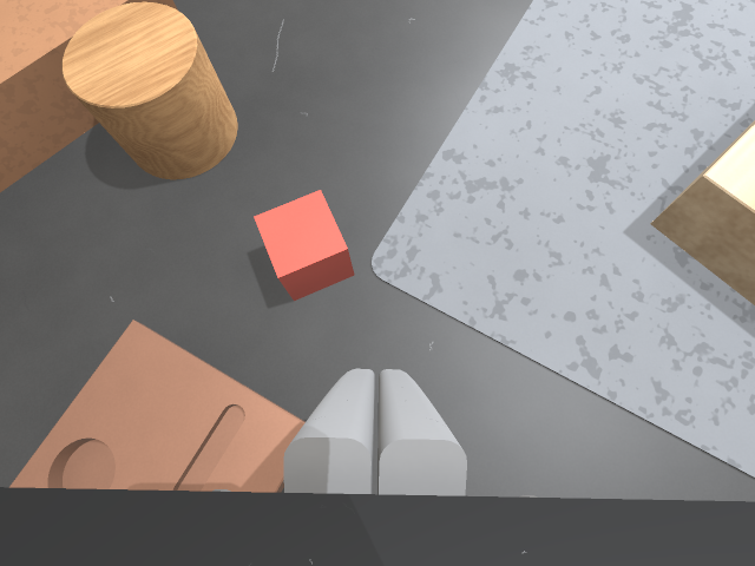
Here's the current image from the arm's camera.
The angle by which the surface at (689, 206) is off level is 90°.
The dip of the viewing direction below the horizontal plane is 70°.
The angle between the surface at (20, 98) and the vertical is 0°.
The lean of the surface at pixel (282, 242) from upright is 90°.
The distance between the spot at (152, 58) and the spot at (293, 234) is 78 mm.
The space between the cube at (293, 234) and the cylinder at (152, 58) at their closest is 46 mm.
